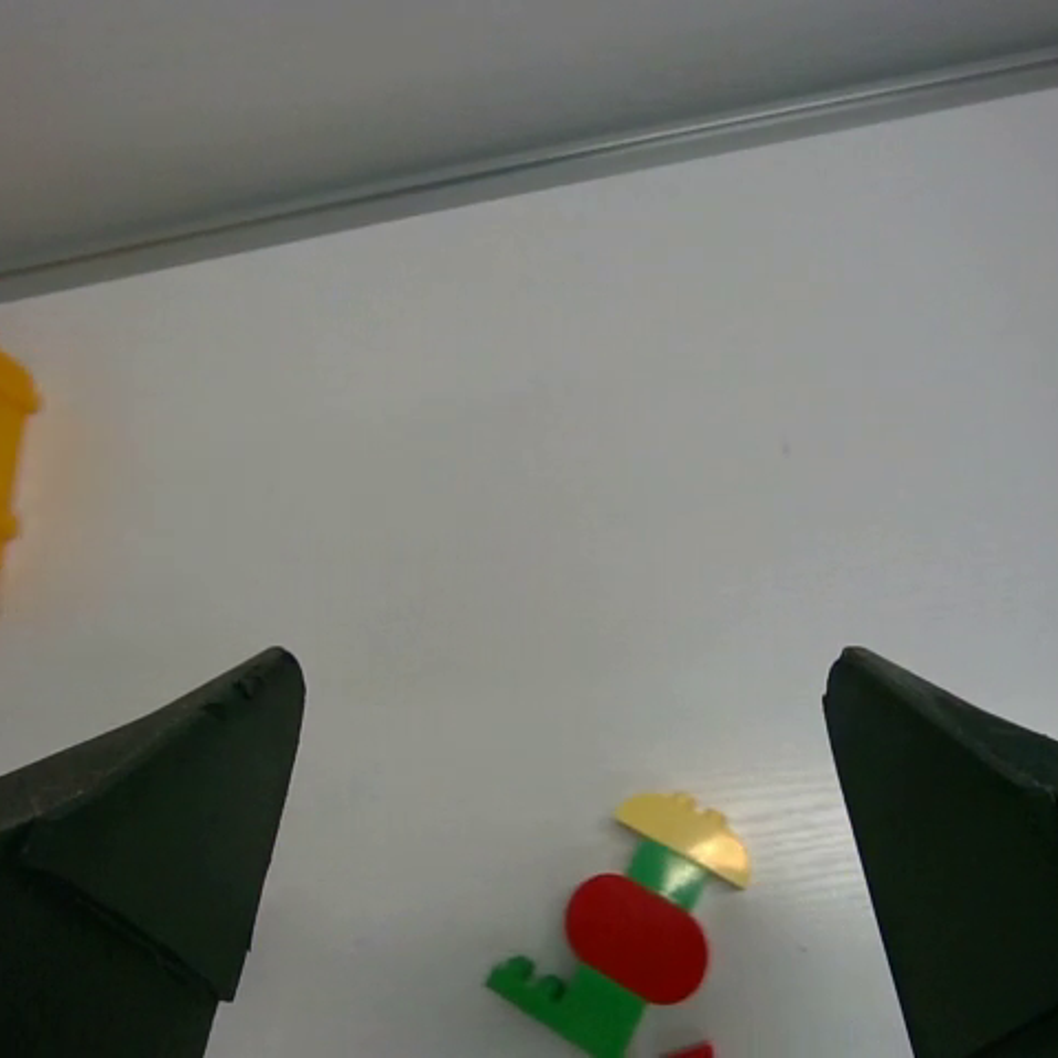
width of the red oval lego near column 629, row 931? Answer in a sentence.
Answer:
The physical width of the red oval lego near column 629, row 931 comes out to 3.7 centimeters.
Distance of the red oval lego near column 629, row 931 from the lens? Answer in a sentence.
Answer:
Measured from the camera, the red oval lego near column 629, row 931 is 35.9 centimeters away.
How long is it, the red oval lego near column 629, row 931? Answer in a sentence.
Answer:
The physical length of the red oval lego near column 629, row 931 comes to roughly 6.1 centimeters.
